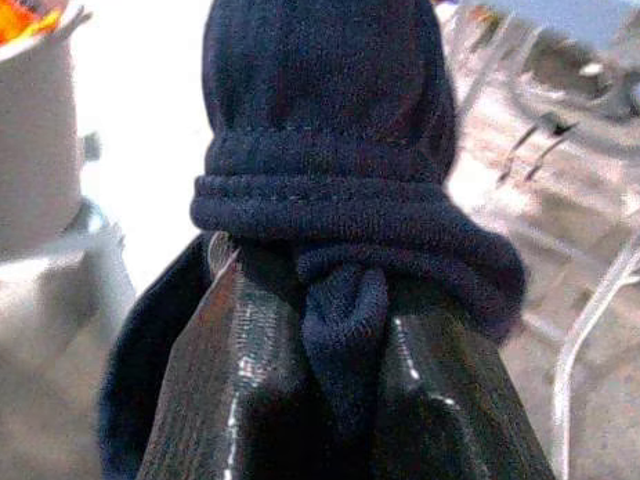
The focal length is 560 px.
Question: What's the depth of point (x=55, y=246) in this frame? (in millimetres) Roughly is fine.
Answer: 728

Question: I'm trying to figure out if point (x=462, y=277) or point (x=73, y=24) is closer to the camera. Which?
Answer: point (x=462, y=277)

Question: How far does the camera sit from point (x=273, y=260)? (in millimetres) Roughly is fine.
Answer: 74

